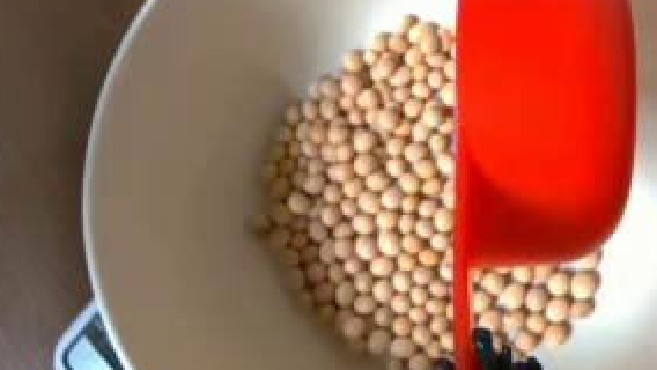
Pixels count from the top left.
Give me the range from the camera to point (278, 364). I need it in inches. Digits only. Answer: 8.6
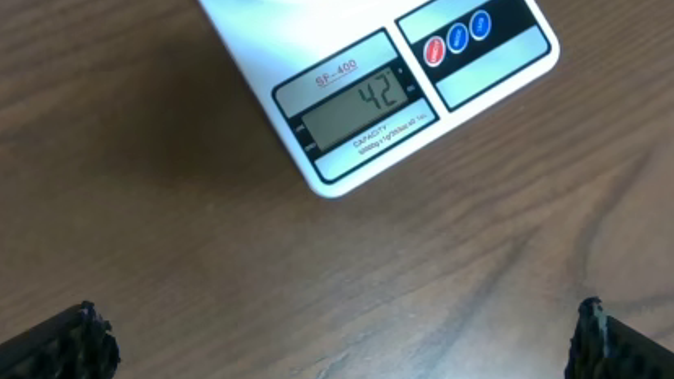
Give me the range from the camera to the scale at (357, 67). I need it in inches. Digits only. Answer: 10.5
